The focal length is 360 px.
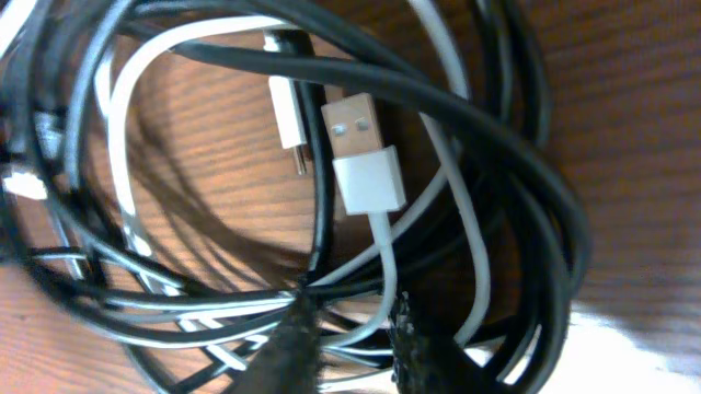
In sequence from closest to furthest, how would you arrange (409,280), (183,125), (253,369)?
1. (253,369)
2. (409,280)
3. (183,125)

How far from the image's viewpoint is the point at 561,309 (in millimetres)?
70

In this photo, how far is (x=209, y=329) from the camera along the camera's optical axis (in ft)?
0.36

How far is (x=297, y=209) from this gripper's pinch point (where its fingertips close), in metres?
0.03

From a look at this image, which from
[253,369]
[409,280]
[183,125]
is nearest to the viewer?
[253,369]

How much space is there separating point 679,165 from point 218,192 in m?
0.11

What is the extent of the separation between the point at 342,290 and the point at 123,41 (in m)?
0.10

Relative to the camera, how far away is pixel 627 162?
6.5cm

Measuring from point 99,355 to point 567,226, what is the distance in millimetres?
224

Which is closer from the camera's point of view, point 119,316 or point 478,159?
point 478,159

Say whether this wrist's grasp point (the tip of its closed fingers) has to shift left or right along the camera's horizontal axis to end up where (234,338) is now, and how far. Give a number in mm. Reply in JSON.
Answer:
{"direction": "left", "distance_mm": 34}

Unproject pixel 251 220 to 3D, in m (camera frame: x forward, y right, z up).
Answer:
(0.109, -0.030, -0.008)

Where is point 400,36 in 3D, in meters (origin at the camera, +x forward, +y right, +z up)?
(0.075, 0.011, 0.034)

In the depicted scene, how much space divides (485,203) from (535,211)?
11 millimetres

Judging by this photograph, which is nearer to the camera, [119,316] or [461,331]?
[461,331]

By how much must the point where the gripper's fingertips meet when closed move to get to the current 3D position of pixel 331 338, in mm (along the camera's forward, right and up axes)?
(4, -4, -5)

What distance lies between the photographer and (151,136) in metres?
0.12

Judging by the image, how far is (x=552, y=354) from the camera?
2.92 inches

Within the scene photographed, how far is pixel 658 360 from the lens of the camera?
0.07m

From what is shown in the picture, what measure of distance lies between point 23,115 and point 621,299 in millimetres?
180

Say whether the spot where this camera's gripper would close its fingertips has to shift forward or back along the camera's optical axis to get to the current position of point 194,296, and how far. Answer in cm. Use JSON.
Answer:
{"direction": "forward", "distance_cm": 2.5}

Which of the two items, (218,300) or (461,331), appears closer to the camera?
(461,331)

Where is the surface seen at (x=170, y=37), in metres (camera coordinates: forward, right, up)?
(0.087, -0.044, 0.039)

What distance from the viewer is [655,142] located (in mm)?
63

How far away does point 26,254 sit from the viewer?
132 mm

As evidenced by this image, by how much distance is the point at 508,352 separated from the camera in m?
0.08

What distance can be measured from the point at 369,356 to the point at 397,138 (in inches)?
2.36
